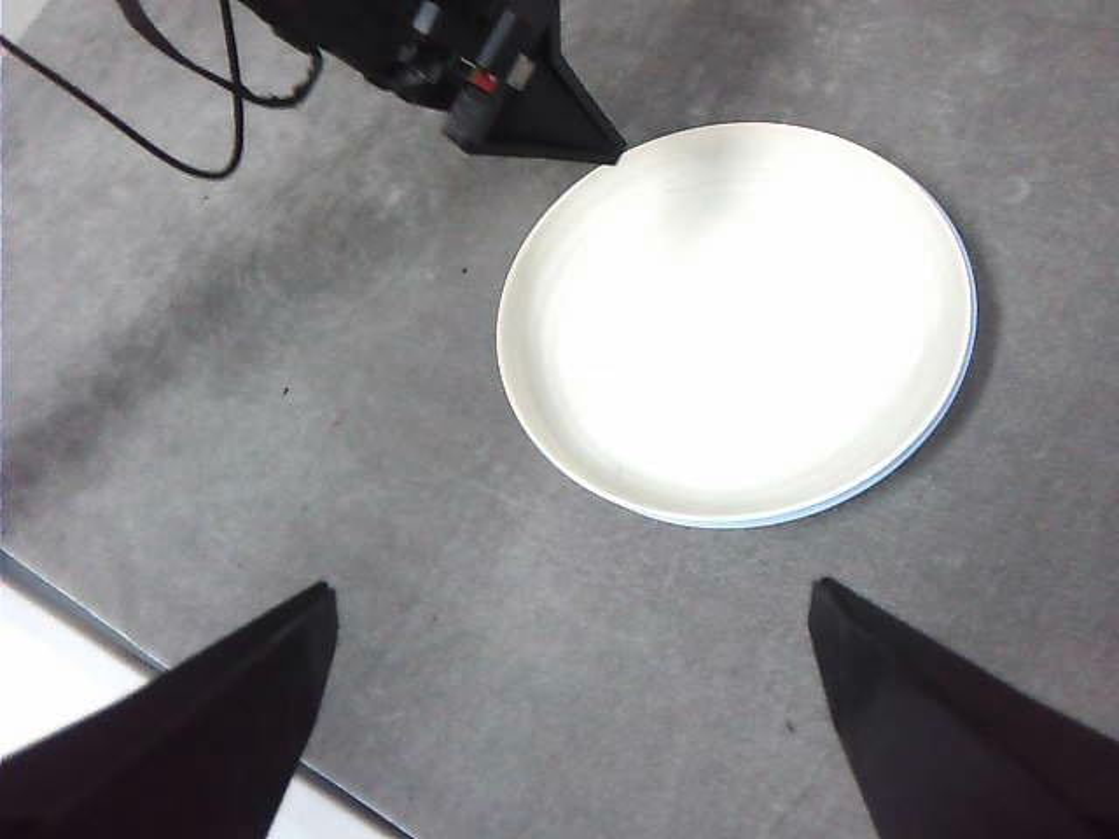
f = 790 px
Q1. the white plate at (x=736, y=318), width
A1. 21.4 cm

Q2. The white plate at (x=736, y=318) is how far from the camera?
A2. 37.7 cm

